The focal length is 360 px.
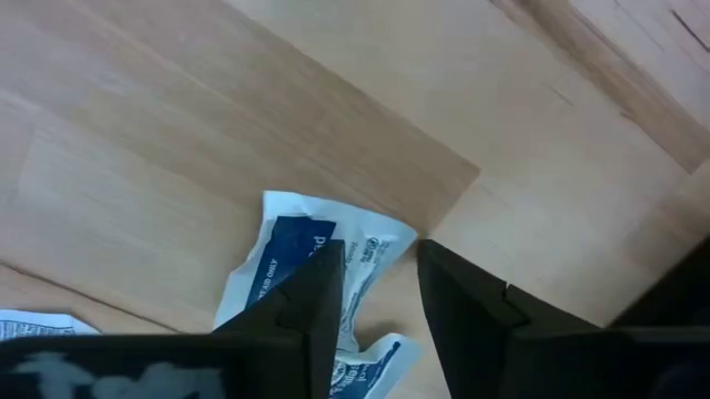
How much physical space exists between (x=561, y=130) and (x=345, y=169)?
5.7 centimetres

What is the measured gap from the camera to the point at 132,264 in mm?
95

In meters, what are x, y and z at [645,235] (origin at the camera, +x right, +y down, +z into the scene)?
(0.090, 0.012, 0.111)

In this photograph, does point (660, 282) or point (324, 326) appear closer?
point (324, 326)

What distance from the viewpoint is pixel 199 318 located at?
105 millimetres

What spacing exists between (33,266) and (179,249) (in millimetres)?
37

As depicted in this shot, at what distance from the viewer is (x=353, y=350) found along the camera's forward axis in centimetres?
11.5

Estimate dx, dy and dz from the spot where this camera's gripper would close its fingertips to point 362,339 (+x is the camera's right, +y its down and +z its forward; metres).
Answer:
(-0.008, 0.028, 0.006)

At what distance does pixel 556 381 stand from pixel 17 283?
0.405 ft

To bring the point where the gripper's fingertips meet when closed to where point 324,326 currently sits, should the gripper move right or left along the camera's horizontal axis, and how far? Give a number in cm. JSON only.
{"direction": "left", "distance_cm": 1.7}

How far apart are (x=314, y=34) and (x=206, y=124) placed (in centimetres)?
3.1

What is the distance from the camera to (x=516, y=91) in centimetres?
8.7

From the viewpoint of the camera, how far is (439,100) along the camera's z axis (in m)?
0.09

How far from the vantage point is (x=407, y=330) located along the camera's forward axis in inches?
4.57

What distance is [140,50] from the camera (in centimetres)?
7.4

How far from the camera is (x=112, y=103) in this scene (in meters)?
0.08

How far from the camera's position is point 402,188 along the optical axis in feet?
0.31

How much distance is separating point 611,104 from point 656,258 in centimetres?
5.9

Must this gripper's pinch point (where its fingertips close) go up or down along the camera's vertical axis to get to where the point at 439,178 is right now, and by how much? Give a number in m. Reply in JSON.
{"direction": "up", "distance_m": 0.023}

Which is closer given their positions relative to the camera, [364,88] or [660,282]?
[364,88]

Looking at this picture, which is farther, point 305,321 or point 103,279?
point 103,279

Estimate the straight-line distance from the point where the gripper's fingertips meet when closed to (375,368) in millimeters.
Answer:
40

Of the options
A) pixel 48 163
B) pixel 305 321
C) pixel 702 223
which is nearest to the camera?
pixel 305 321

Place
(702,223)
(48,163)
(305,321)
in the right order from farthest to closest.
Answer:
(702,223)
(48,163)
(305,321)

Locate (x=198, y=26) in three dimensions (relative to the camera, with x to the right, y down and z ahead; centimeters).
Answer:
(-3.2, -3.5, 7.3)

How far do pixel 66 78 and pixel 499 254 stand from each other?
0.12 meters

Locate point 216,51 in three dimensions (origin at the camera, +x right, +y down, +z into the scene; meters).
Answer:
(-0.029, -0.030, 0.076)
